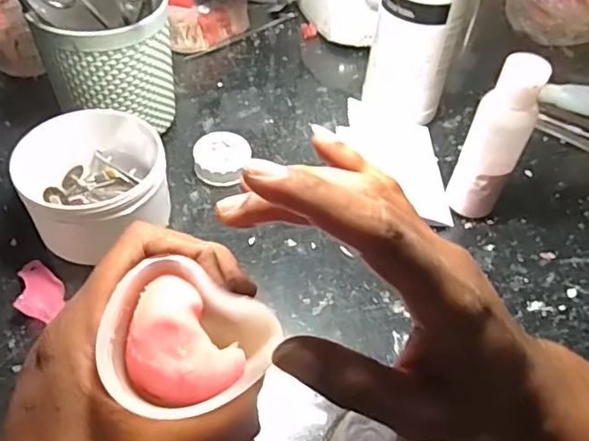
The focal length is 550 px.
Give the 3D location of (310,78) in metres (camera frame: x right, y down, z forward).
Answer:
(0.015, -0.135, 0.521)

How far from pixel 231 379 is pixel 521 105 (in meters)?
0.252

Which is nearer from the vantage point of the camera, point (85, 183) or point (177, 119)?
point (85, 183)

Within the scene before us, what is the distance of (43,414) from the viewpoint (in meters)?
0.190

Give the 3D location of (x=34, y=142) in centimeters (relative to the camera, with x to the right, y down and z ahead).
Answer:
(-16.8, -5.0, 35.4)

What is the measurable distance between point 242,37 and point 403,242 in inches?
16.85

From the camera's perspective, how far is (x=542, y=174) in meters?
0.451

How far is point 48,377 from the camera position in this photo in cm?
19.3

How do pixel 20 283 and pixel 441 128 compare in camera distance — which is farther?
pixel 441 128

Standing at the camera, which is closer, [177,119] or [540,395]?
[540,395]

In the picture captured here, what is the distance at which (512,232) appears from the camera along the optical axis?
0.409 meters

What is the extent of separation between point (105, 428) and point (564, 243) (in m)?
0.346

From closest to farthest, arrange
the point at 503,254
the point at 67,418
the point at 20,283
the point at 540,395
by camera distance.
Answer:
the point at 67,418, the point at 540,395, the point at 20,283, the point at 503,254

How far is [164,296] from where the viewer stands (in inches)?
8.07

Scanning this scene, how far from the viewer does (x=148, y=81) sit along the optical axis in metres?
0.406

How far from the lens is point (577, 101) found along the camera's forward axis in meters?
0.501

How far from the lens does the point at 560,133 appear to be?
1.590ft

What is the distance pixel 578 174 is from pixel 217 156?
29.8cm

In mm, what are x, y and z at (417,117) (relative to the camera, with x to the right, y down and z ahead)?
(106, -88, 468)

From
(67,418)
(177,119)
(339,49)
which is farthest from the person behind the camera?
(339,49)

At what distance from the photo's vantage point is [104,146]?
0.398 m

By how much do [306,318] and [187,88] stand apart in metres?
0.255

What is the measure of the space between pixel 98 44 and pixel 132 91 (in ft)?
0.146
